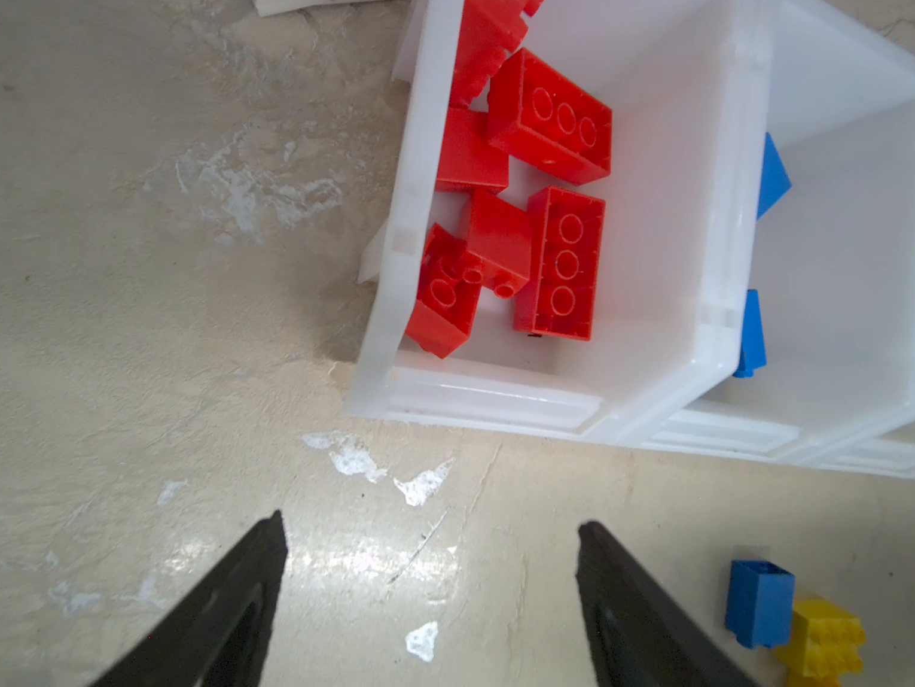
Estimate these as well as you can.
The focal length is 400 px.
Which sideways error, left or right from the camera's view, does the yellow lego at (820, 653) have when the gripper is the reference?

right

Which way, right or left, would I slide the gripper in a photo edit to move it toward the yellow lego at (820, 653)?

right

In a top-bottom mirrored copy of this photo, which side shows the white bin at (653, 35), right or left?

right

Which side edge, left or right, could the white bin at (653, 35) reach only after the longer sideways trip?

left

